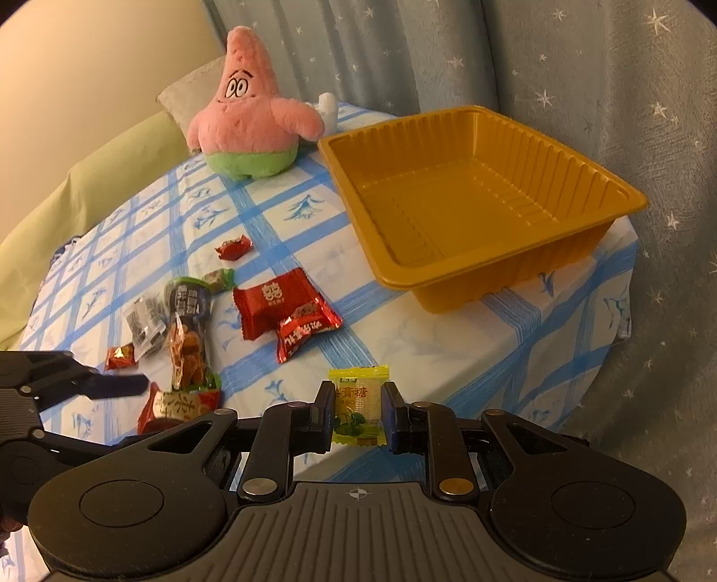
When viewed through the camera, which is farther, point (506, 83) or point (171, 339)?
point (506, 83)

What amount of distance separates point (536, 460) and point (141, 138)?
1.72 m

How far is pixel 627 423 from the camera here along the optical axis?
49.1 centimetres

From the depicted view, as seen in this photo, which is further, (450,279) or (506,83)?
(506,83)

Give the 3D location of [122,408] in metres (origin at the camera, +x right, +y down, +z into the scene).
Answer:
(-0.219, 0.092, 0.246)

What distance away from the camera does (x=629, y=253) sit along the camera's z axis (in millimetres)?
252

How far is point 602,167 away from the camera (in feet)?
0.67

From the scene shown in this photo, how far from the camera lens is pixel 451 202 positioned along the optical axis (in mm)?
322

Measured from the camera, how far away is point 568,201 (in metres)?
0.25

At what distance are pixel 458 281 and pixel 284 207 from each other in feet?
0.88

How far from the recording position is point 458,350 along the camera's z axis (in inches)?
8.15

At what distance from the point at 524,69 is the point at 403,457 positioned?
50.3cm

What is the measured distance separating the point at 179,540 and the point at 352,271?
0.26 metres

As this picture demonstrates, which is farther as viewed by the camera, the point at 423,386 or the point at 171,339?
the point at 171,339

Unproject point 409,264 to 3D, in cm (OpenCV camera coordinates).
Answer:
(4.2, -3.7, 27.0)

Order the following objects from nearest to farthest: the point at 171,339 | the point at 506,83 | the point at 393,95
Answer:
the point at 171,339
the point at 506,83
the point at 393,95

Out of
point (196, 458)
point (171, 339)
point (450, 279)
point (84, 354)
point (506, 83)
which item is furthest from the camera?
point (506, 83)

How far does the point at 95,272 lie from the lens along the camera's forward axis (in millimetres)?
461

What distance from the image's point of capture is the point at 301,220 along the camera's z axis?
36.1 cm

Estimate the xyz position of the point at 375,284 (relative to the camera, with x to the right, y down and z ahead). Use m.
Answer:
(0.014, -0.020, 0.265)

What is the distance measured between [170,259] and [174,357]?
219mm

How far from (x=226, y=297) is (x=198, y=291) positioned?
1.17 inches

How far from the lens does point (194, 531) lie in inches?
1.61
